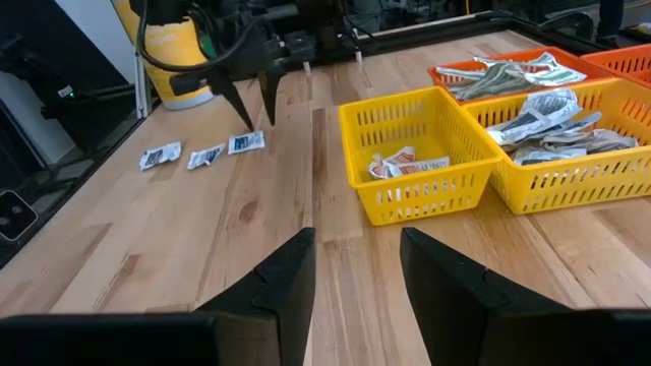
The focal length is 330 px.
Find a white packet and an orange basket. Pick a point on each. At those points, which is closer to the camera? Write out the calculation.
White packet: pixel (164, 154), depth ≈ 46.2 cm
Orange basket: pixel (568, 60), depth ≈ 36.5 cm
Compare the depths: 36.5 < 46.2
Answer: orange basket
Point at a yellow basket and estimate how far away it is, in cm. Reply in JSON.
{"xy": [417, 118], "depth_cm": 36.8}
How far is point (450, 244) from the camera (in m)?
0.26
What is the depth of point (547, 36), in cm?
56.1
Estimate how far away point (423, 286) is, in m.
0.09
